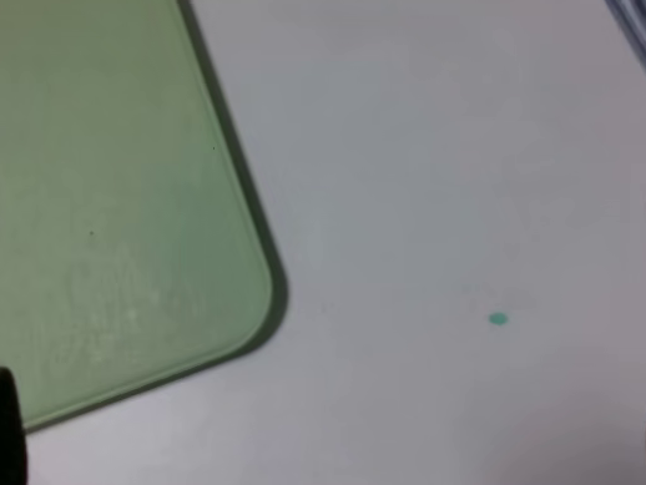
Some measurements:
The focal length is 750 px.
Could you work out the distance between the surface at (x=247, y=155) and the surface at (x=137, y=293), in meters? 0.092 m
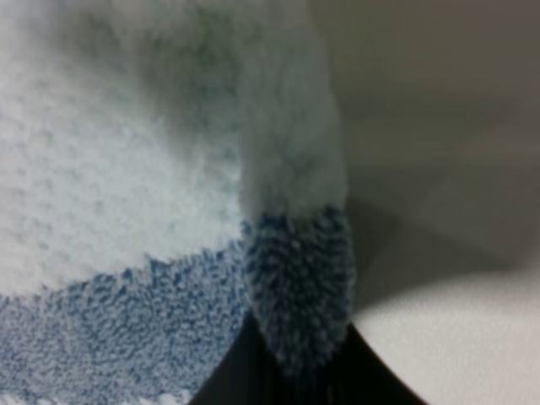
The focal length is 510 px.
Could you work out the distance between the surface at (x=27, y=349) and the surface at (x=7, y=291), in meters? 0.024 m
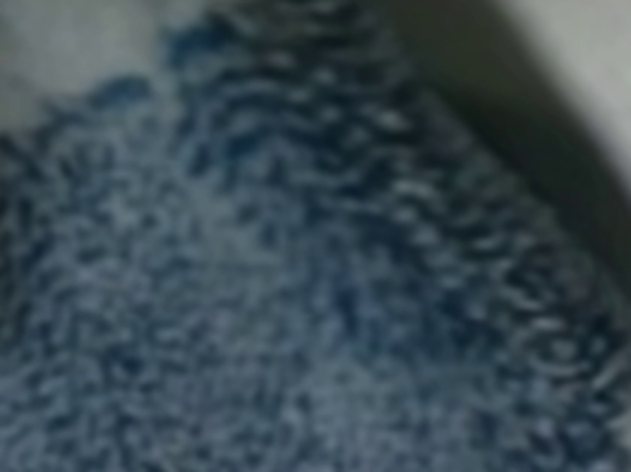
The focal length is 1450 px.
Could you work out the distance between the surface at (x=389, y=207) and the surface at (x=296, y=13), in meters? 0.016 m
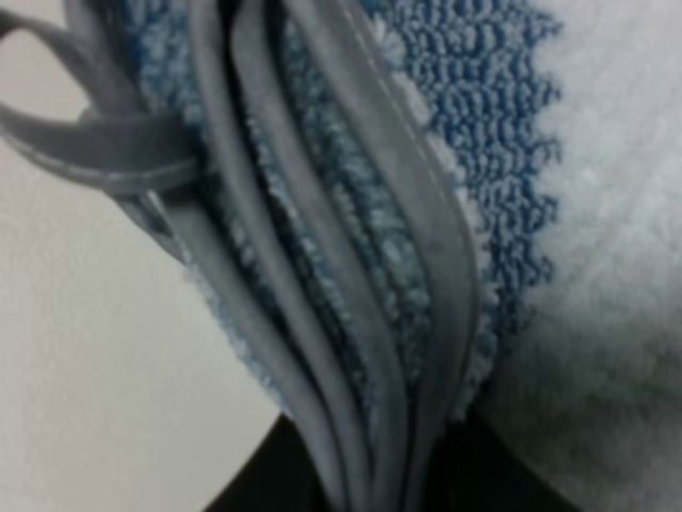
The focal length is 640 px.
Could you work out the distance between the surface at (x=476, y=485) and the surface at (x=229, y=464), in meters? 0.056 m
